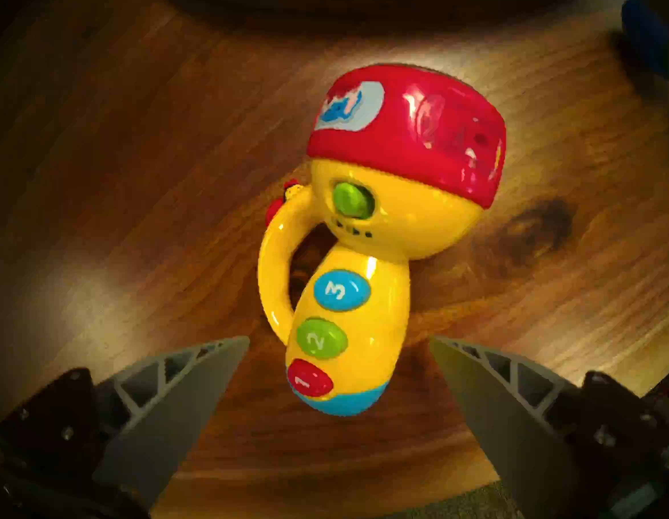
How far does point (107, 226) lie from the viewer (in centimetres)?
19.1

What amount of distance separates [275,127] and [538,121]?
15.4 cm

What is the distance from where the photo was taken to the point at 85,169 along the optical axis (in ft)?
0.63

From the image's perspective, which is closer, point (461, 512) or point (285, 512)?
point (461, 512)

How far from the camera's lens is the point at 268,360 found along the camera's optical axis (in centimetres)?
17.5

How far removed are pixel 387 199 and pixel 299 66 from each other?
12.9cm

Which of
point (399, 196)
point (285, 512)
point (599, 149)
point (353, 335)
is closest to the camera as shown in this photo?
point (399, 196)

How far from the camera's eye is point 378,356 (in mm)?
113

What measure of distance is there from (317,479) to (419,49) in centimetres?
28.4

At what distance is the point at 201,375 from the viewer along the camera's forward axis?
0.08m

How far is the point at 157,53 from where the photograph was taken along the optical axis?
0.580ft

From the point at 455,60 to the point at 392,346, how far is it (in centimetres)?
16.2

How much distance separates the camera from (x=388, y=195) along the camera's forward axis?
88mm

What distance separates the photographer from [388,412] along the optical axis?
0.537 feet

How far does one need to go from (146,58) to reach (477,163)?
24.5 cm

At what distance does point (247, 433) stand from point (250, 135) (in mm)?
199

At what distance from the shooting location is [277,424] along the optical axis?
0.579ft

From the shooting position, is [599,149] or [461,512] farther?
[461,512]

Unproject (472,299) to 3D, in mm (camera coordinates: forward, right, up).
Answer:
(152, 78, -23)

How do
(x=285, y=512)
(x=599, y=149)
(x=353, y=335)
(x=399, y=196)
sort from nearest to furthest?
(x=399, y=196) < (x=353, y=335) < (x=599, y=149) < (x=285, y=512)

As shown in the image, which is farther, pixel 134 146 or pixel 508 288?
pixel 134 146

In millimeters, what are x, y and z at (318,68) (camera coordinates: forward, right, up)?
(159, -10, 116)

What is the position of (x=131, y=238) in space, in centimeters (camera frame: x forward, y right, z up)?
(18.8, -14.7, 1.5)
